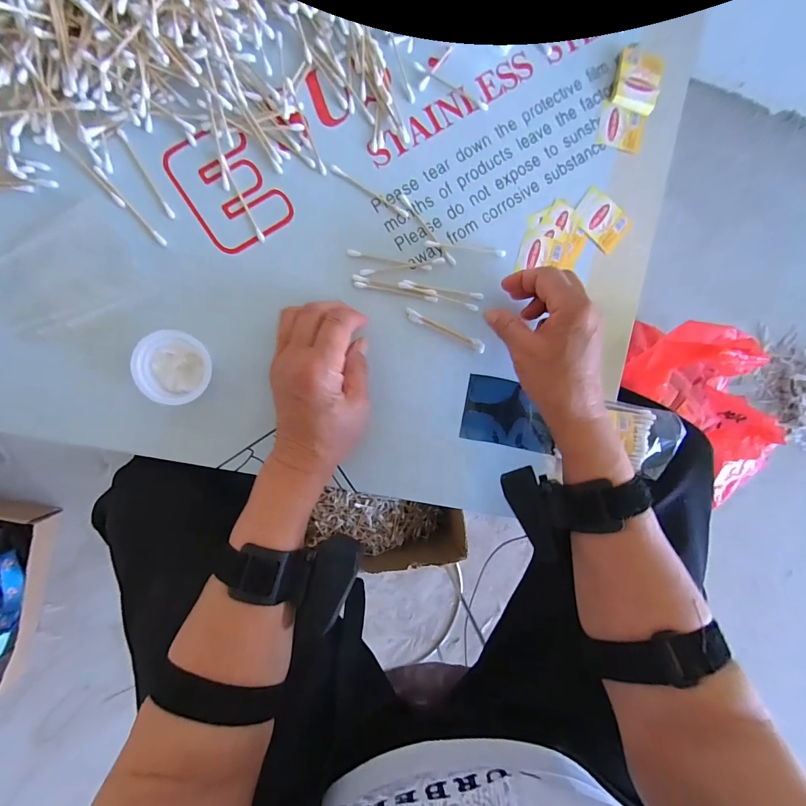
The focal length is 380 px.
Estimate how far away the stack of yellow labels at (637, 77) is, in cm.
34.4
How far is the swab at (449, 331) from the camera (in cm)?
33.4
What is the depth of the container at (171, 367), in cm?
29.7
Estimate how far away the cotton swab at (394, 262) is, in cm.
32.5
